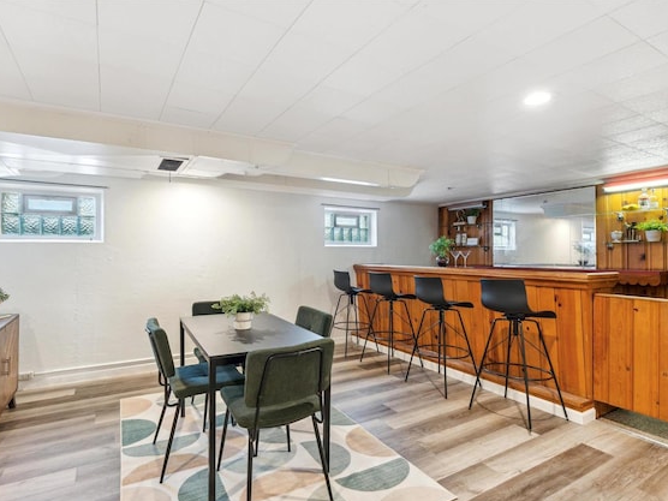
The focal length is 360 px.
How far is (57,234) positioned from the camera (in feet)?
12.2

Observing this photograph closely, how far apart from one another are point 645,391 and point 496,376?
3.59ft

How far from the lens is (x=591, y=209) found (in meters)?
5.16

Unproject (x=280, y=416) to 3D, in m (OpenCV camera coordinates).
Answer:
(-0.29, 0.89, 1.92)

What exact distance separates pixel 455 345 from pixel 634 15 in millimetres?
3248

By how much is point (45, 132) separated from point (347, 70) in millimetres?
2105

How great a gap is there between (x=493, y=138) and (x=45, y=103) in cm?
350

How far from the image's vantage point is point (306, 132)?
10.3ft

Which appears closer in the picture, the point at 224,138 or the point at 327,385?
the point at 327,385

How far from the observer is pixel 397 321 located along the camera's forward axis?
4.94 meters

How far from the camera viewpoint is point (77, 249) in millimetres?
3696

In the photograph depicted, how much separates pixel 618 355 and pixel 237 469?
9.83ft

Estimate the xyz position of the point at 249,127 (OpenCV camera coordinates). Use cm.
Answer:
(-71, -101, 297)

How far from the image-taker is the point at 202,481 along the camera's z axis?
2.11 meters

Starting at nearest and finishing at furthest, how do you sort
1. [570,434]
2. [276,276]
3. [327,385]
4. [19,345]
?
[327,385]
[570,434]
[19,345]
[276,276]

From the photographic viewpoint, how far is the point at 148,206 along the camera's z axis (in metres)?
4.06

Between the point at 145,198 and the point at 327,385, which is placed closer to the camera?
the point at 327,385

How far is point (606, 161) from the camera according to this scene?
13.5ft

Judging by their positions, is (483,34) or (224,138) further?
(224,138)

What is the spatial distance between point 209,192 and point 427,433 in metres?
3.49

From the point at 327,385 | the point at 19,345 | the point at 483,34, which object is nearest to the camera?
the point at 483,34

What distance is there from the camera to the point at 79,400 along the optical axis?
3230 millimetres

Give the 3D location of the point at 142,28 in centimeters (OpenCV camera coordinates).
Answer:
(-87, -101, 161)
